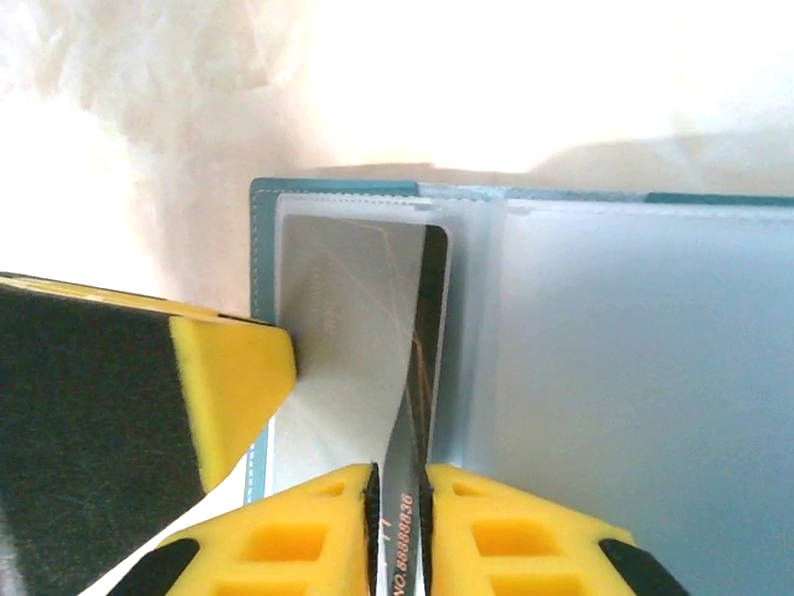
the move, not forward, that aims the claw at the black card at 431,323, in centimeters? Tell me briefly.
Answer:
Slide 0.6 cm right and 2.6 cm up.
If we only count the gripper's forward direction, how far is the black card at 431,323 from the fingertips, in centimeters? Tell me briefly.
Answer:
1.7 cm.
